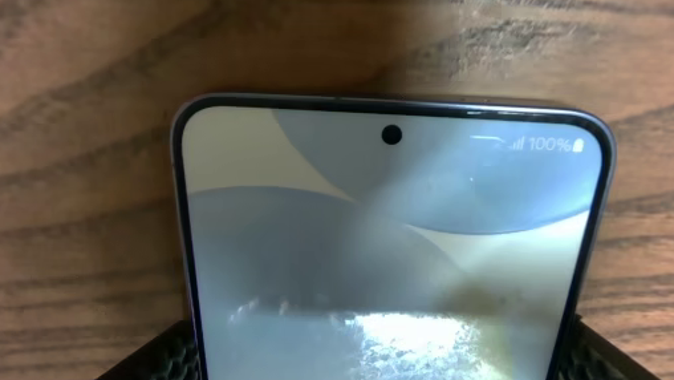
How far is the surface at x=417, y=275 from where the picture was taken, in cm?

roughly 7.8 cm

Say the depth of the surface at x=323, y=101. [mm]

roughly 73 mm

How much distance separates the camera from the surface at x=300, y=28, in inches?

roughly 2.9 in

